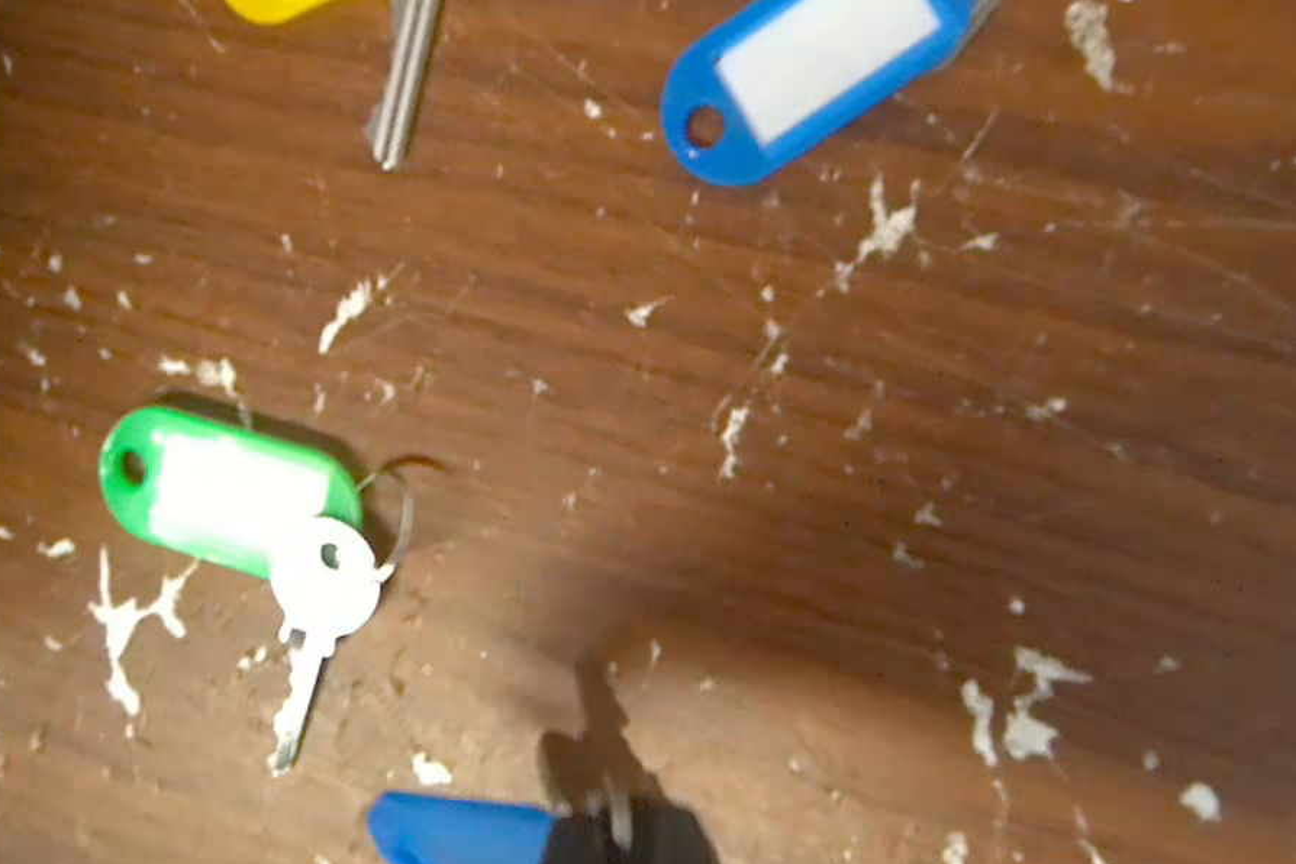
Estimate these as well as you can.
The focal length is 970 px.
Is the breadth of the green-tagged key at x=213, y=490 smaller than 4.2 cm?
yes

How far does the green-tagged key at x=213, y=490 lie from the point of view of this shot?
6 in

